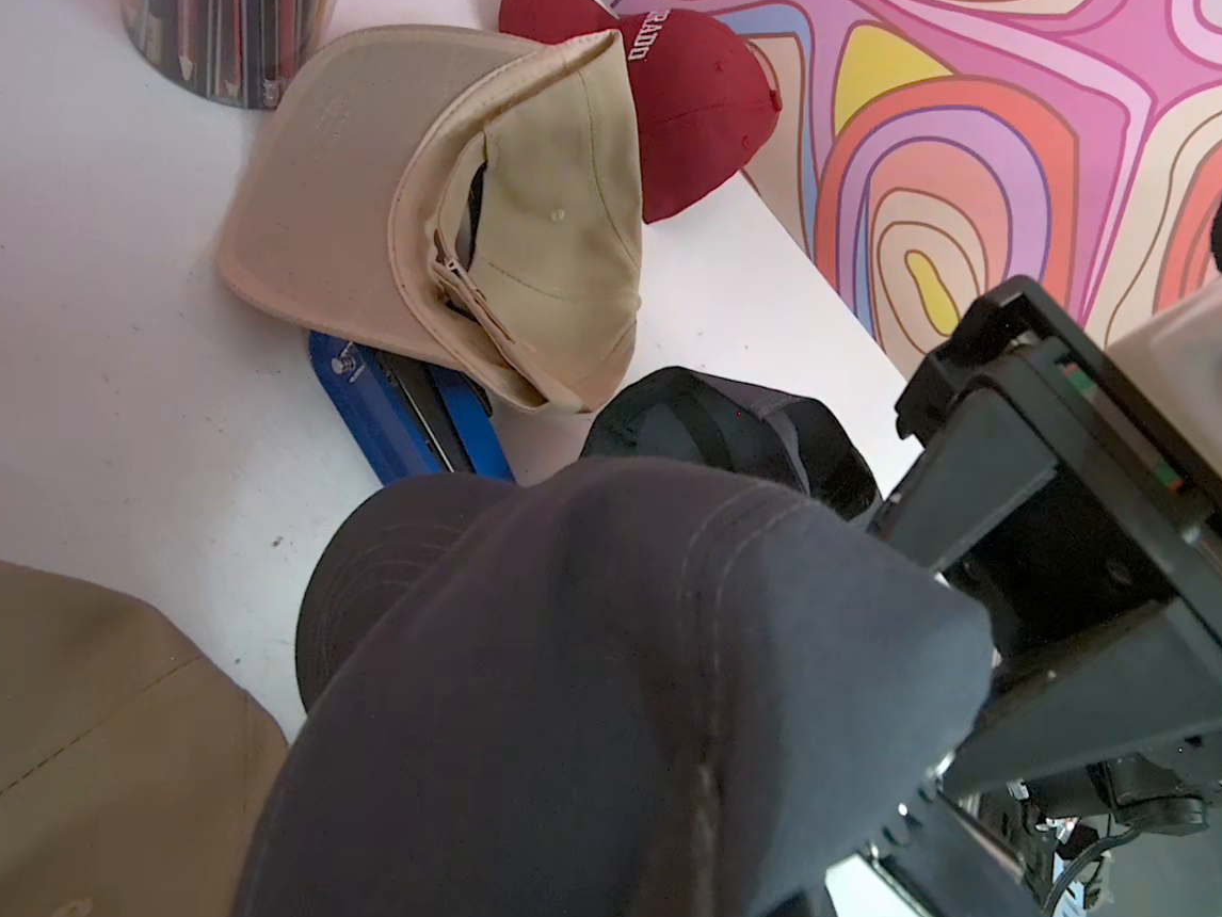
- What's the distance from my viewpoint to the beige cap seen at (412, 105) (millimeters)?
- Around 373 mm
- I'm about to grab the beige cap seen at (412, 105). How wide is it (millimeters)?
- Around 218 mm
